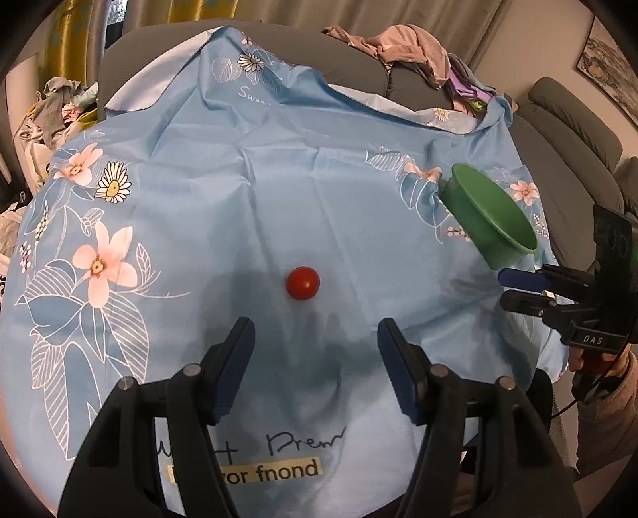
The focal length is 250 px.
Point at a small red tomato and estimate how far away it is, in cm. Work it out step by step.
Location: (302, 283)
Edge pixels: (284, 283), (320, 283)
Apparent size = 320 - 284 = 36 px
Physical size ≈ 3.0 cm
Distance from the camera = focal length * physical size / apparent size = 250 * 3.0 / 36 = 20.8 cm
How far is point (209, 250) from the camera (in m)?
0.210
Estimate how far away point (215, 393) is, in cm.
6.5
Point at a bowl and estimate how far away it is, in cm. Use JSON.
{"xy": [485, 223], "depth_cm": 27.7}
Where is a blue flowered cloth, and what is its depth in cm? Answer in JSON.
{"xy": [199, 223], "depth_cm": 22.2}
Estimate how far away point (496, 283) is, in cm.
26.1
